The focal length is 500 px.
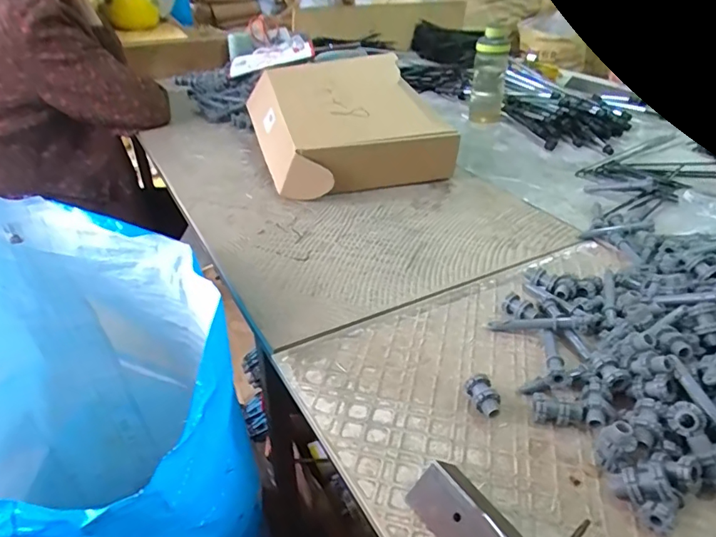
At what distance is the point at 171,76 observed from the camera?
1.347 m

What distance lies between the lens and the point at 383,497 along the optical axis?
0.364 meters

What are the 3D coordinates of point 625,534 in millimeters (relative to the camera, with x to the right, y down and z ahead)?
(185, 183, 342)

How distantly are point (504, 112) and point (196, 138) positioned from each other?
653 mm

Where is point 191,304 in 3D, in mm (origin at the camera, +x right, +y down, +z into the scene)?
(-225, 49, 670)

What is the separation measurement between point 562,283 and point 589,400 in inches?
6.98

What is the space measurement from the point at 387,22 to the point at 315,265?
1.243 meters

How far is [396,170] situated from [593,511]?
0.559 meters

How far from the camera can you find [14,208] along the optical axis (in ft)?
2.059

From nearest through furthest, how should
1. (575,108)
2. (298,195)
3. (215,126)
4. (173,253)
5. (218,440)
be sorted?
(218,440) < (173,253) < (298,195) < (575,108) < (215,126)

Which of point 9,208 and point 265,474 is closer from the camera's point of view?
point 9,208

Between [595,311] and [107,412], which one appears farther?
[107,412]

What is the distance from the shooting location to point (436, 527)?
34.1cm

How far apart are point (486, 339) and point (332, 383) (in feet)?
0.554

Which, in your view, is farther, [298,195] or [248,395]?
[248,395]

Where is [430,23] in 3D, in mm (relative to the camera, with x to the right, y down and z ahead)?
(247, -829, 1679)

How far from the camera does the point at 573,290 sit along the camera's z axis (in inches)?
22.01

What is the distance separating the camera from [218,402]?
1.367 feet

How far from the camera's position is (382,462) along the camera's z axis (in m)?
0.389

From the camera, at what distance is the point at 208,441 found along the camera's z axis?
40.5 centimetres

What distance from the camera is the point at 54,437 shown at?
0.805 meters

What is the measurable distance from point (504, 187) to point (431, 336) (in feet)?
1.294

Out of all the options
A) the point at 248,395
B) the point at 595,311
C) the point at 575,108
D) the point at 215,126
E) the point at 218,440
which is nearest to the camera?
the point at 218,440
